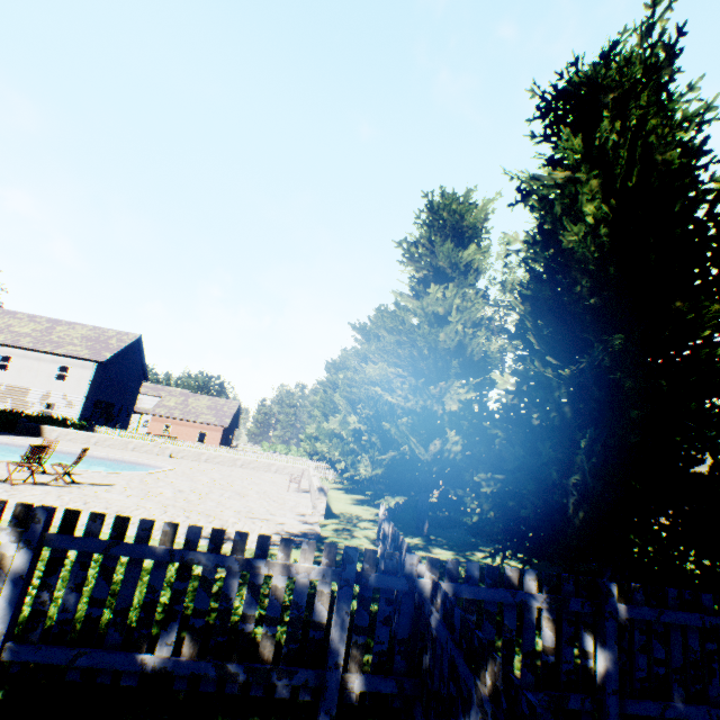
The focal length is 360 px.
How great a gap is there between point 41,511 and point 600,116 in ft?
37.1

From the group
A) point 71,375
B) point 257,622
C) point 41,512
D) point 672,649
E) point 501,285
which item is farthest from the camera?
point 71,375

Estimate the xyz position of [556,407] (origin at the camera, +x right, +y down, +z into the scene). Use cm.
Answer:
(336, 82, 616)

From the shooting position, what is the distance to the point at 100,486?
11477 millimetres

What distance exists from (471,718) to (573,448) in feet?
15.8

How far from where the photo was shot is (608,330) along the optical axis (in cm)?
614

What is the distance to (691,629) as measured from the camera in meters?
3.74

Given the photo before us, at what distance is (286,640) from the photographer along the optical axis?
124 inches

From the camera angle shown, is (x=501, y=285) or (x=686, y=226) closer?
(x=686, y=226)

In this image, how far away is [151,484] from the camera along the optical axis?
13398 mm

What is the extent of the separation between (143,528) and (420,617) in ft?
8.71

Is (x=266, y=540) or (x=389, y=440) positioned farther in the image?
(x=389, y=440)

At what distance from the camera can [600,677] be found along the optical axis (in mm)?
3477

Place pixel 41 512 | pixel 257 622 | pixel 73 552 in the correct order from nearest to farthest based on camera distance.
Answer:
pixel 41 512, pixel 257 622, pixel 73 552

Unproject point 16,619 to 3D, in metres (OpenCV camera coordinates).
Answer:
(-2.75, 2.07, 2.88)

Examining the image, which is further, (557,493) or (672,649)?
(557,493)

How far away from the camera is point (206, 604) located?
10.2 ft

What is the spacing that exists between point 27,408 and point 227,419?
24889 millimetres

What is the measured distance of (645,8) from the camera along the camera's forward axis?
707 cm

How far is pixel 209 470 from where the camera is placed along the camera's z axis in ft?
69.5

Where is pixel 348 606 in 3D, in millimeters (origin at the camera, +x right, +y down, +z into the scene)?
(-105, 2198, 3205)

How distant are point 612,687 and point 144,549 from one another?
4.50 metres

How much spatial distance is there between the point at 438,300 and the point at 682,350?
782 cm
